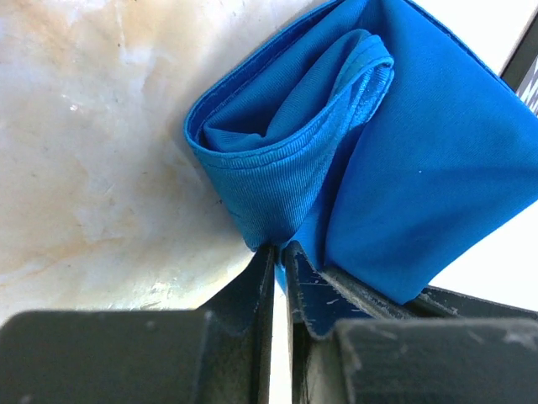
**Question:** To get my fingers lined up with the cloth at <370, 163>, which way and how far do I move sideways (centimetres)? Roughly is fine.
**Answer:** 3cm to the right.

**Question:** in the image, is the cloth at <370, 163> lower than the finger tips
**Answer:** No.

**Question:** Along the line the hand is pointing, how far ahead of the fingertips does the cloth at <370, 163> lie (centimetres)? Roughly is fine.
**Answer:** 2cm.

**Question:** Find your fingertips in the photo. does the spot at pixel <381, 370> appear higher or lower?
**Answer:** Lower.

